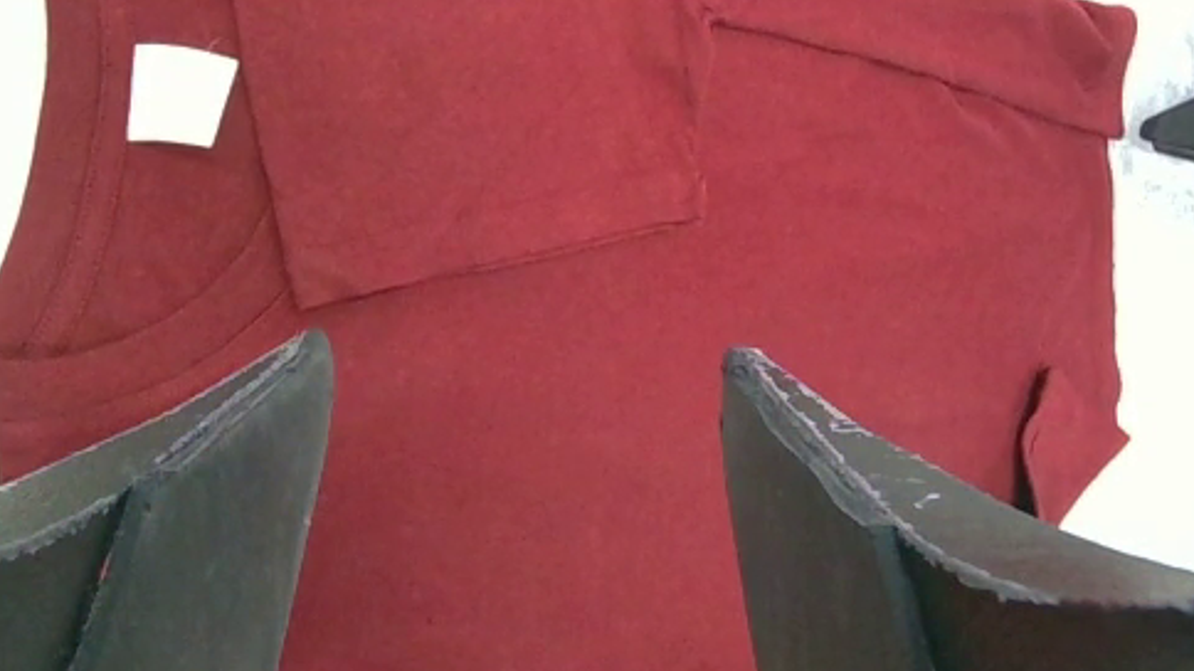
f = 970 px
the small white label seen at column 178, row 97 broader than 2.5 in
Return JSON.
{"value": false}
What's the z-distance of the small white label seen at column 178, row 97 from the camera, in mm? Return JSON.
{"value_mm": 303}
